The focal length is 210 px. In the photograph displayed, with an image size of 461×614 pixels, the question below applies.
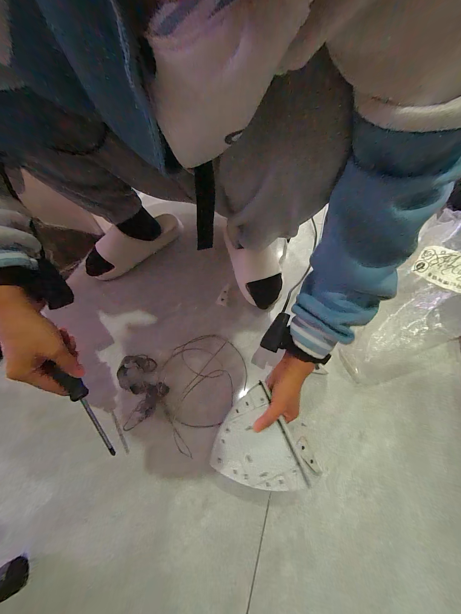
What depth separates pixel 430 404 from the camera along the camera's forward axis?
1.398 ft

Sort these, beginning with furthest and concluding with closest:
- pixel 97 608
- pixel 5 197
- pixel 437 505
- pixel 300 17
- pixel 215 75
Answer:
pixel 437 505 > pixel 97 608 > pixel 5 197 > pixel 215 75 > pixel 300 17

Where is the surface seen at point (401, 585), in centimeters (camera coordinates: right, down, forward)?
(26.9, 43.7, 33.3)

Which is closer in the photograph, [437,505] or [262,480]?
[262,480]

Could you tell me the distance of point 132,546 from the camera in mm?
340

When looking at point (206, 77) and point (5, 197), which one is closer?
point (206, 77)

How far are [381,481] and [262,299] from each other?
39.8cm

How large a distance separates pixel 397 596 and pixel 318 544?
0.133 m

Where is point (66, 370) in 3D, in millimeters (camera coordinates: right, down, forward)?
(-217, 84, 281)

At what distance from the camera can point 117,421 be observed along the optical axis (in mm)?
406

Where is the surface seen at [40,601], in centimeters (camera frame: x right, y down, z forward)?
(-28.1, 43.6, 31.4)

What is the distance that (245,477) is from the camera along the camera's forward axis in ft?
1.080

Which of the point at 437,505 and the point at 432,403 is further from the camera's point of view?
the point at 432,403

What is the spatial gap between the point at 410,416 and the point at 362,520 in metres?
0.204

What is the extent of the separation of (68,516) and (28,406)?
22.0 centimetres

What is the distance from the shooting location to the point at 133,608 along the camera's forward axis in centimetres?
30.8

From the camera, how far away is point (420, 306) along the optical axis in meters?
0.435

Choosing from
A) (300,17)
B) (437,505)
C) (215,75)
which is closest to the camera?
(300,17)

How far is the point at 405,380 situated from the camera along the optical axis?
1.446 ft

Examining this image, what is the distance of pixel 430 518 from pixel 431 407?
0.182 meters

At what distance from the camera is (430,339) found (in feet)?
1.312

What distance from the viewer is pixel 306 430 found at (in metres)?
0.404

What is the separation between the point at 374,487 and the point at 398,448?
8.2 centimetres
